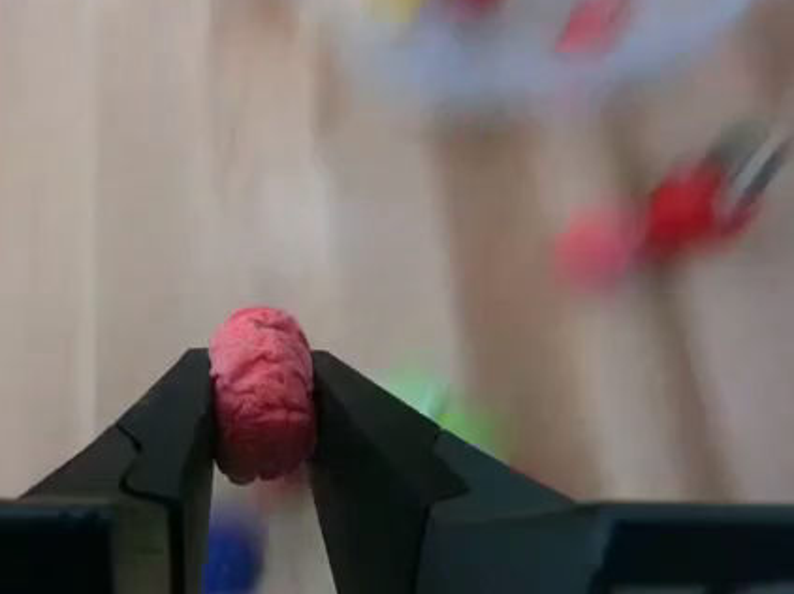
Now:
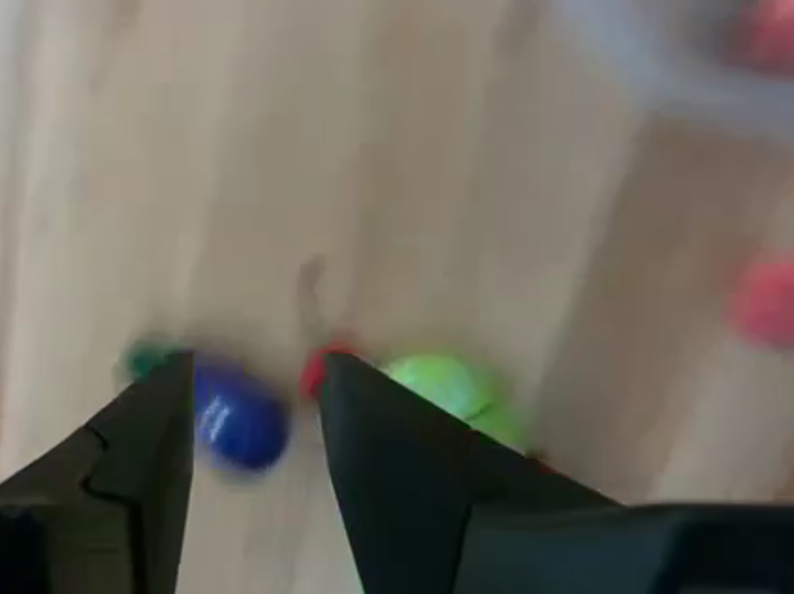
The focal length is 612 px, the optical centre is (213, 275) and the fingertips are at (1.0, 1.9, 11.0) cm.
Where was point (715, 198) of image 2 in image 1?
[512, 192]
